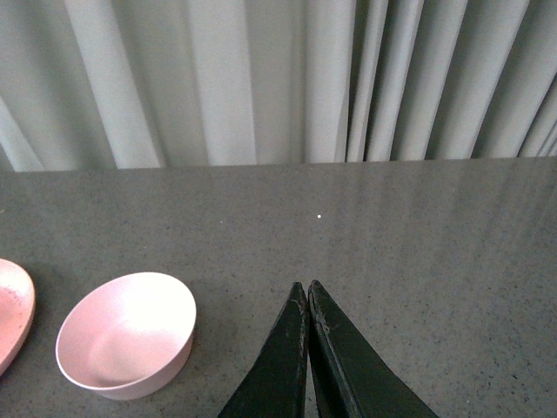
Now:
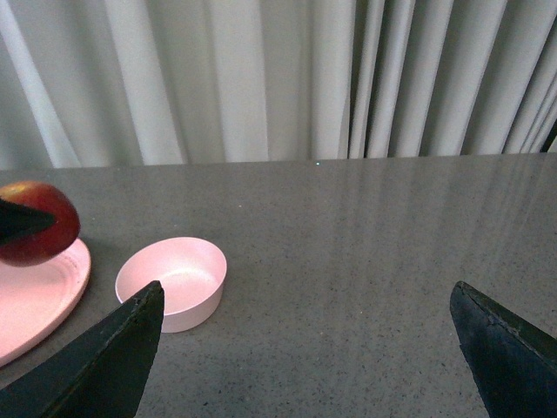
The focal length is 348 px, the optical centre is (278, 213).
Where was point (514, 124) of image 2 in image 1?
[532, 125]
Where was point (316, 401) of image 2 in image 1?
out of view
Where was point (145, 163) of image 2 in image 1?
[118, 166]
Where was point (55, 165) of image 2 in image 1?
[14, 168]
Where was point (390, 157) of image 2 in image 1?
[393, 160]
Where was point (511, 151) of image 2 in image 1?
[527, 154]
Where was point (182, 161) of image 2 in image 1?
[159, 164]
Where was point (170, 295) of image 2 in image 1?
[129, 345]
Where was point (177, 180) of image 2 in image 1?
[151, 188]
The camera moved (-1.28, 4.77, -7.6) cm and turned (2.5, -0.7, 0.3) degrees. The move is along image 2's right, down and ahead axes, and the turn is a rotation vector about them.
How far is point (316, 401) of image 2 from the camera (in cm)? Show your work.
In image 1: out of view, so can't triangulate
Depth ≈ 30.6 cm
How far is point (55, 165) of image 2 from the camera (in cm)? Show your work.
In image 1: (14, 168)
Lens distortion: small
Without the rotation = (14, 168) rotated by (-2.5, 0.7, -0.3) degrees = (22, 185)
Disparity in x = 22 - 55 = -33 px
Pixels from centre = 22 - 278 = -256 px
Depth = (focal length * move right - pixels from centre * move ahead) / disparity = (348 * (-1.28) - (-256) * (-7.6)) / (-33) = (-445.44 - 1945.6) / (-33) = -2391.04 / (-33) = 72.5 cm
